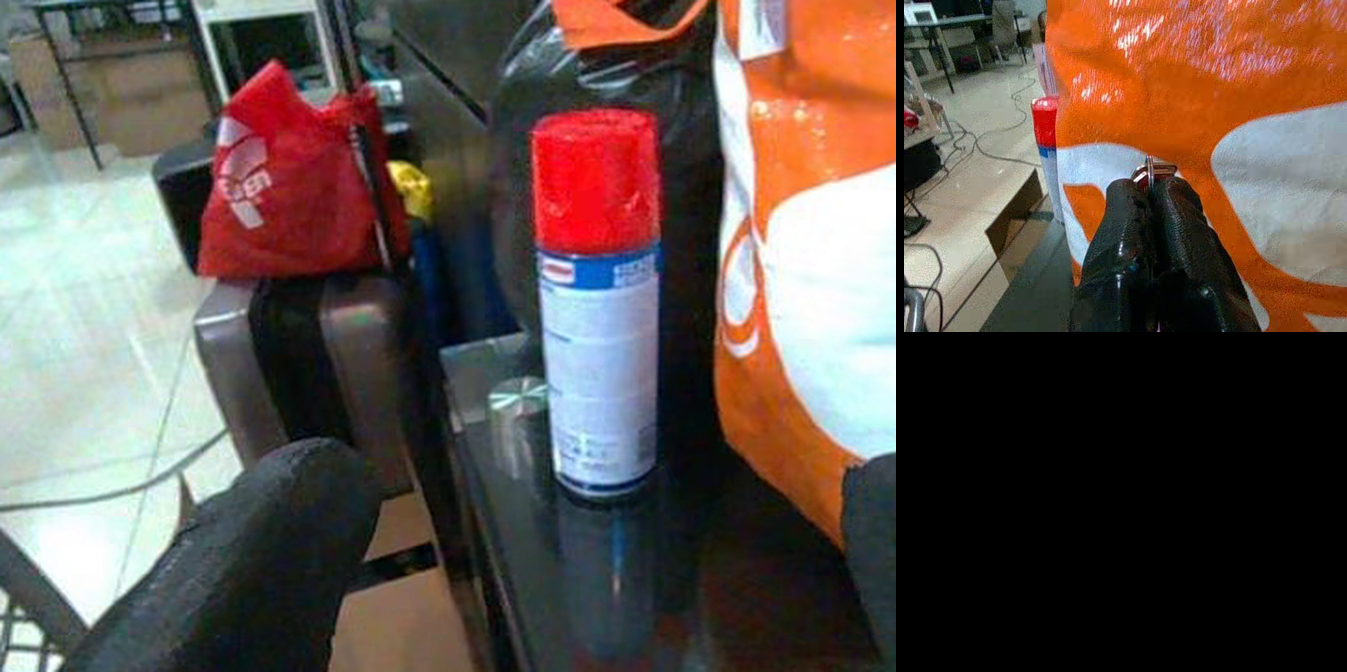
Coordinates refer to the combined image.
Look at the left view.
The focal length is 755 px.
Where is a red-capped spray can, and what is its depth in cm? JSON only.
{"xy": [597, 301], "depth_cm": 35.3}
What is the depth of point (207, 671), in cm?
6.3
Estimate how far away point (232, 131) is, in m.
0.888
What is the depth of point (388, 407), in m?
1.018
